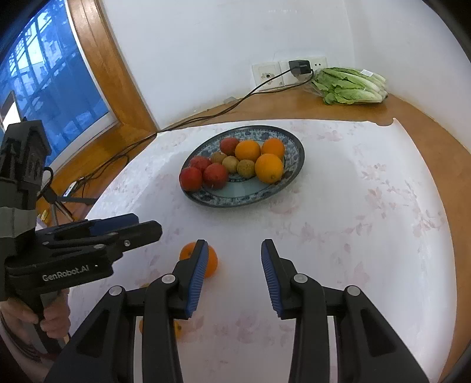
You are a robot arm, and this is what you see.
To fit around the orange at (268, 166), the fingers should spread 3.3 cm.
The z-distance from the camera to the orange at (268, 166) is 19.8 cm.
